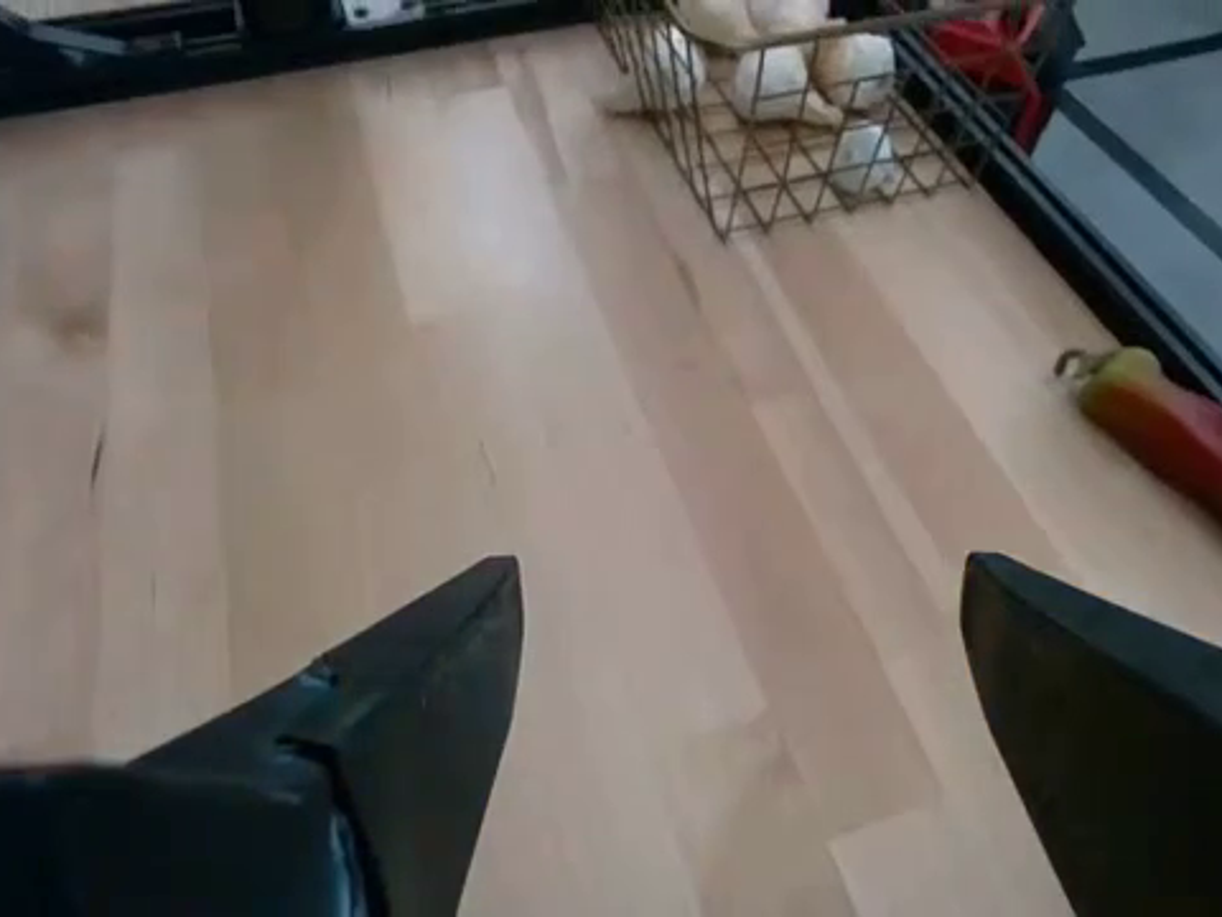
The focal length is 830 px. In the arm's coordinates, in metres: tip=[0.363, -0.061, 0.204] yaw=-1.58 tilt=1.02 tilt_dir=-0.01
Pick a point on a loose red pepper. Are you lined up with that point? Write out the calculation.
Loose red pepper: pixel (1207, 459)
Where the gripper would land if lowered straight down: (691, 892)
Gap right in the image: about 0.218 m
Gap up in the image: about 0.156 m
Image right, in the arm's axes = (cos(yaw), sin(yaw)) = (cos(-1.58), sin(-1.58)) = (-0.009, -1.000)
Image up, in the arm's axes = (-sin(yaw), cos(yaw)) = (1.000, -0.009)
Move = gap right * image right + gap up * image up = 0.218 * (-0.009, -1.000) + 0.156 * (1.000, -0.009) = (0.154, -0.219) m
Goal = tip + move = (0.363, -0.061) + (0.154, -0.219) = (0.517, -0.280) m
Distance to move = sqrt(0.154^2 + (-0.219)^2) = 0.268 m
Lined up (within 0.02 m)? 0.268 >= 0.02, so no
